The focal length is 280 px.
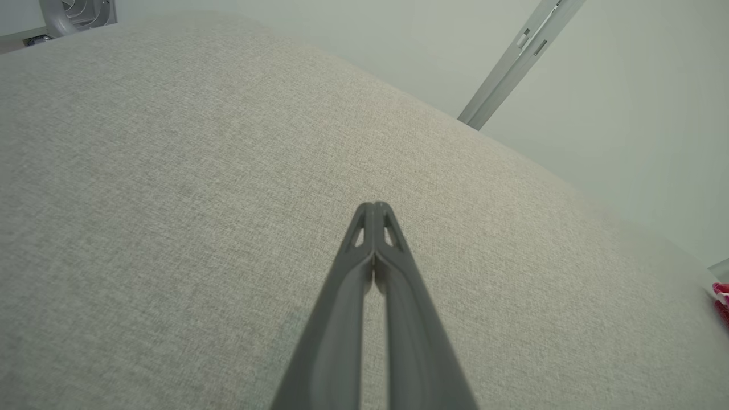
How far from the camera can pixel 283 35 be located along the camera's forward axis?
395 mm

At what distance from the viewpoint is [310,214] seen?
0.190 m

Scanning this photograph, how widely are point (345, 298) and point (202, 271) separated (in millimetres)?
115

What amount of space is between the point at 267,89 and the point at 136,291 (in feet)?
0.669

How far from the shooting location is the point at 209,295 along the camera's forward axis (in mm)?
140

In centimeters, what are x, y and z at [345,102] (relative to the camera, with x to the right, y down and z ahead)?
(-2.1, -10.2, 30.9)

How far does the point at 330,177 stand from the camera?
0.717 feet

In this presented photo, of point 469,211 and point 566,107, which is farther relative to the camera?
point 566,107

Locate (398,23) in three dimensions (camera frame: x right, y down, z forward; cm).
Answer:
(7.6, -38.4, 62.4)

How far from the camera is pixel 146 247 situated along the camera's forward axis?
0.141 metres

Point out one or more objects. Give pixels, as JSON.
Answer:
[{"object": "garment", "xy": [723, 296]}, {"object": "grey fan-like fixture", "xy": [74, 14]}]

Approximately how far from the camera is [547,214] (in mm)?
316

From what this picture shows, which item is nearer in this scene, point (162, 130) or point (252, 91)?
point (162, 130)

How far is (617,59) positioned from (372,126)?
25.58 inches

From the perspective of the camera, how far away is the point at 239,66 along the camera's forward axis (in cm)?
28.0

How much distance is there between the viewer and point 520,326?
19.8cm

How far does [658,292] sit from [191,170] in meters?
0.487

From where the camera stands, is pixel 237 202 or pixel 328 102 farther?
pixel 328 102
